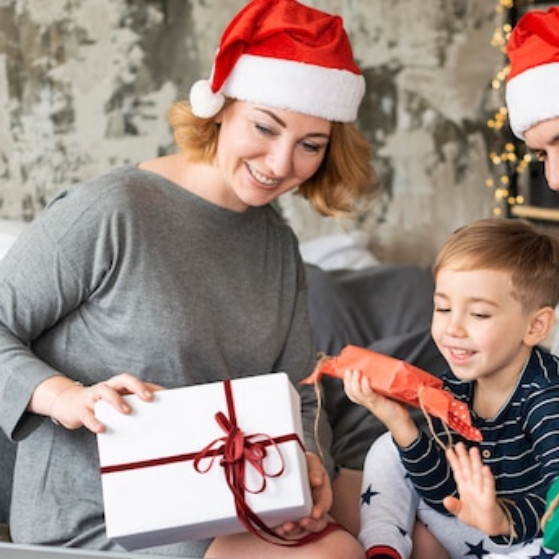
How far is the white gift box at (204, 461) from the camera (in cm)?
166.0
